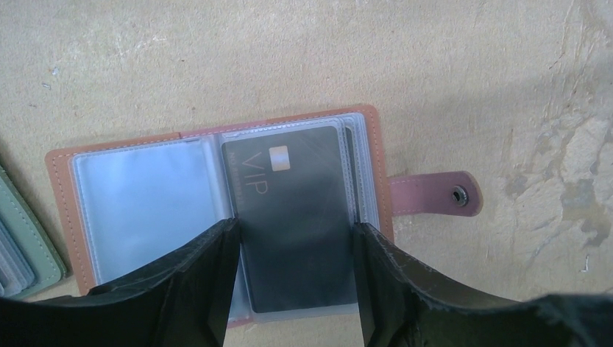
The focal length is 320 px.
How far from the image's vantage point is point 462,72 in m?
0.176

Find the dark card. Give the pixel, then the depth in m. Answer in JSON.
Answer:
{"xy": [294, 166], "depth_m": 0.147}

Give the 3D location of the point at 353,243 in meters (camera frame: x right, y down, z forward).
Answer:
(0.022, 0.032, 0.144)

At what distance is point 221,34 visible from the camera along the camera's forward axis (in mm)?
157

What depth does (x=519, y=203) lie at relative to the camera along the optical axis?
18.8 cm

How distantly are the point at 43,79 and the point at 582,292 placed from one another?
33.1 cm

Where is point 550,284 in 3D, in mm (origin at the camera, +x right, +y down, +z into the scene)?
(157, 71, 197)

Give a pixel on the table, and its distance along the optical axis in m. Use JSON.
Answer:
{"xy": [217, 56], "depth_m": 0.158}

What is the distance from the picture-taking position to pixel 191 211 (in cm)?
14.8

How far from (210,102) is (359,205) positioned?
0.296 feet

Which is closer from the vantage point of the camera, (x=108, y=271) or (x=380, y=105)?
(x=108, y=271)

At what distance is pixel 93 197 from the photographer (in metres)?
0.136

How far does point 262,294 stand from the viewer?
0.153 metres

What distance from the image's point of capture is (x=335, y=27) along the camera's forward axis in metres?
0.164

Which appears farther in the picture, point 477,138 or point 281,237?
point 477,138

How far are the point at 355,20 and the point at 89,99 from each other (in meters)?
0.137

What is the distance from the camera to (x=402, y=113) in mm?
173

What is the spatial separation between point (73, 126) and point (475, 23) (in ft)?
0.710

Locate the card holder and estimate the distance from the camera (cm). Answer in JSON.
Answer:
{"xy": [379, 181], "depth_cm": 17.1}

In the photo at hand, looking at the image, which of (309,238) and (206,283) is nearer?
(206,283)
